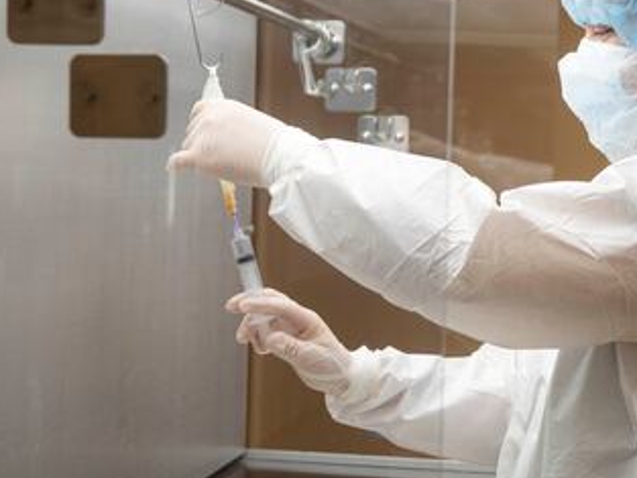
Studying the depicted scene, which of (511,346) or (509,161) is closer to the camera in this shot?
(511,346)

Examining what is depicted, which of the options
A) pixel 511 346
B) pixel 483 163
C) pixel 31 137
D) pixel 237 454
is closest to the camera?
pixel 31 137

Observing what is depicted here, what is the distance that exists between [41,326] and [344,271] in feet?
1.12

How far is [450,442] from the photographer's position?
134cm

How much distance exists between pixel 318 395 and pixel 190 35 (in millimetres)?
358

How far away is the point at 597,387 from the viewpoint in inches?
48.2

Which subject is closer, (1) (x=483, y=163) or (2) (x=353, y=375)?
(2) (x=353, y=375)

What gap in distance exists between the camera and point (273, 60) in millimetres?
907

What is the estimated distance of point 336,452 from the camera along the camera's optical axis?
101 centimetres

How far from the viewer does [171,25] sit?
0.74 m

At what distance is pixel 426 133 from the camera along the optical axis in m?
1.08

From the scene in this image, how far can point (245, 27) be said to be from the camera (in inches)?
33.9

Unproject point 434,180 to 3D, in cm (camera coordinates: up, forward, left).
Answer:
(5, 106, -10)

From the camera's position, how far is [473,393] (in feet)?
4.72

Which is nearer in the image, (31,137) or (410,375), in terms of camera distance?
(31,137)

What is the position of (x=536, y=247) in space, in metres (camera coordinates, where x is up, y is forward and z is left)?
(-0.01, 1.06, -0.19)

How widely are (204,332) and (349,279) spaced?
0.68ft

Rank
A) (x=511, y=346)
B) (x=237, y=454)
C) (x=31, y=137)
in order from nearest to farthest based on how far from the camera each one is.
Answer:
(x=31, y=137)
(x=237, y=454)
(x=511, y=346)

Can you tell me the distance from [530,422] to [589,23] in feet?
1.55

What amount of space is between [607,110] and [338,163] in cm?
49

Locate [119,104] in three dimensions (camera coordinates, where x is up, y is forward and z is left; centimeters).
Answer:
(8, 69, 11)

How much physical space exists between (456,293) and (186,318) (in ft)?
1.03

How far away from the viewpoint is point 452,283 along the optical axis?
1.05 metres
